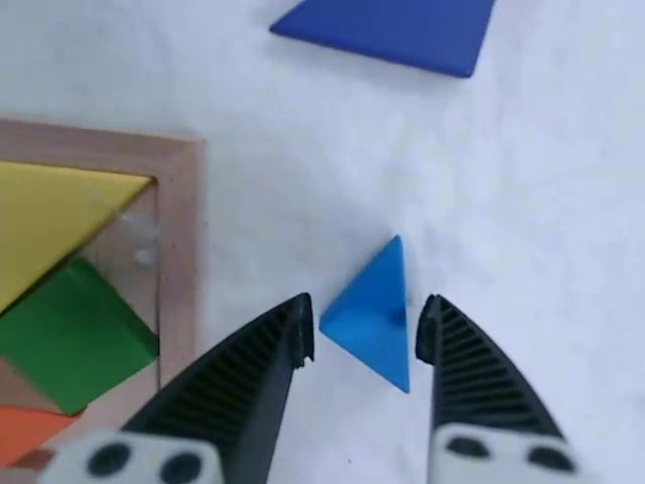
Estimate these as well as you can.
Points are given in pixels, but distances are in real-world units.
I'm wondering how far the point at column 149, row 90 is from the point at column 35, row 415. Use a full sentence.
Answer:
A string stretched from the point at column 35, row 415 to the point at column 149, row 90 would measure 10.7 centimetres.
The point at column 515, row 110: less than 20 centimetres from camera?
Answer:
yes
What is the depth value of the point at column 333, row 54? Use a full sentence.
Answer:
The range from the camera to the point at column 333, row 54 is 11.4 centimetres.
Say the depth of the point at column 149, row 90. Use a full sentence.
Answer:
The depth of the point at column 149, row 90 is 11.9 centimetres.
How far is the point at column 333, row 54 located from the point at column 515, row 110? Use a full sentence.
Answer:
The estimated distance from the point at column 515, row 110 to the point at column 333, row 54 is 4.9 centimetres.
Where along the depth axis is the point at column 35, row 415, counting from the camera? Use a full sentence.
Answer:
From where the picture was taken, the point at column 35, row 415 is about 14.3 centimetres away.
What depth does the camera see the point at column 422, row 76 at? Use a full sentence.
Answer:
The z-distance from the camera to the point at column 422, row 76 is 11.5 centimetres.
